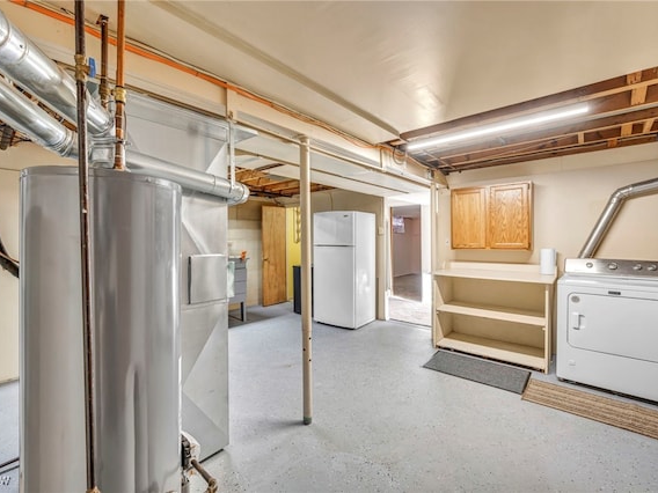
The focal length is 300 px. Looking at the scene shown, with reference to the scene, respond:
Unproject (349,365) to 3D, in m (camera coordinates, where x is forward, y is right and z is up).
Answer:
(3.41, 0.22, -1.36)

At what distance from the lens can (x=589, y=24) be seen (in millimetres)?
1338

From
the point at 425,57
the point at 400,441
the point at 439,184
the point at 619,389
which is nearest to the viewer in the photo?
the point at 425,57

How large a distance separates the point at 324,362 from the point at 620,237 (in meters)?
3.51

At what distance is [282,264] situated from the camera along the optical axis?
6.55 metres

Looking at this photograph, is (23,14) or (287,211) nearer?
(23,14)

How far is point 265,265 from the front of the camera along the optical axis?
6.20m

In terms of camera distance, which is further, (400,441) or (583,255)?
(583,255)

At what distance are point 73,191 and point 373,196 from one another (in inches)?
190

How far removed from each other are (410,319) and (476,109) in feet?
12.7

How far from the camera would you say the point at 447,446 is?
2.11 m

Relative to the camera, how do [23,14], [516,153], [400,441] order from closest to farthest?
[23,14]
[400,441]
[516,153]

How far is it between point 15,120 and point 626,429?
3.91m

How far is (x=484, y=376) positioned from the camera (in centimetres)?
318

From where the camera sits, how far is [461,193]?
4.10m

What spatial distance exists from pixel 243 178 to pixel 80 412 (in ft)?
13.0

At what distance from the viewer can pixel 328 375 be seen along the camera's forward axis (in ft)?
10.3

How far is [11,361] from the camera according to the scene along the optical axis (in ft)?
9.11

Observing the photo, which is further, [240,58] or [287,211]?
[287,211]

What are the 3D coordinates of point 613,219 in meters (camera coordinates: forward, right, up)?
(3.37, 3.08, 0.30)

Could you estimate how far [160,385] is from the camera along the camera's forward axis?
890 mm

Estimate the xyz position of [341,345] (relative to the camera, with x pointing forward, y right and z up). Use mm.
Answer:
(4035, 152, -1342)

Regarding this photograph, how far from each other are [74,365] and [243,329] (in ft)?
13.4
